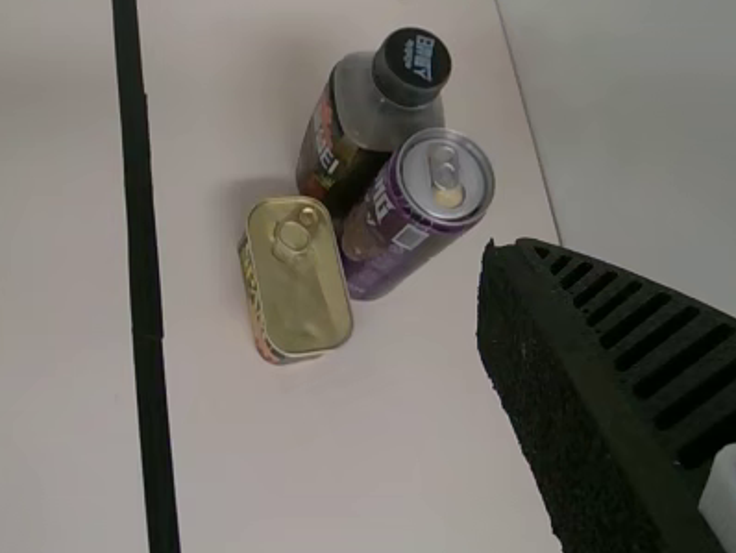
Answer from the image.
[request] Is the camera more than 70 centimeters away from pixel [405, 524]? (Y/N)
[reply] N.
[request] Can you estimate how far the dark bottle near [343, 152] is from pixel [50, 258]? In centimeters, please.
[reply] 20.1 centimeters.
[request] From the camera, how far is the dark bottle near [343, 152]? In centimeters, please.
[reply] 42.1 centimeters.
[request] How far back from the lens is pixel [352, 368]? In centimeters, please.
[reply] 49.2 centimeters.
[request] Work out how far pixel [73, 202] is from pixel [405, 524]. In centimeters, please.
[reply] 29.9 centimeters.
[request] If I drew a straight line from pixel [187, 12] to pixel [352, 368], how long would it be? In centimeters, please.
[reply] 29.3 centimeters.
